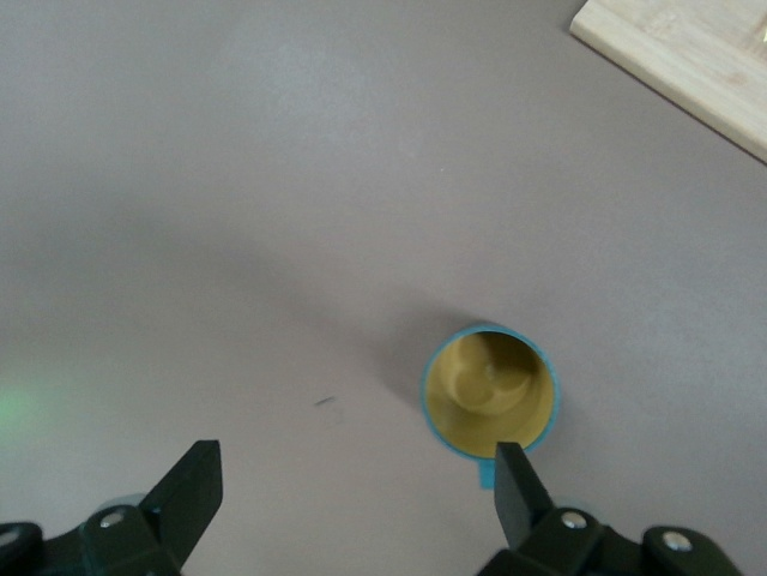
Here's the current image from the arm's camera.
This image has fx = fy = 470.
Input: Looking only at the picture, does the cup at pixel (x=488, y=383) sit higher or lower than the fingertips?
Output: higher
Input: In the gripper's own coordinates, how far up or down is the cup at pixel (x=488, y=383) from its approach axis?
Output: down 28 millimeters
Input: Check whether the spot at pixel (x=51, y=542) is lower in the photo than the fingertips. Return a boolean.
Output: true
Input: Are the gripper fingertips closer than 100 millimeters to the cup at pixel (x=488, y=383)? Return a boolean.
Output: false
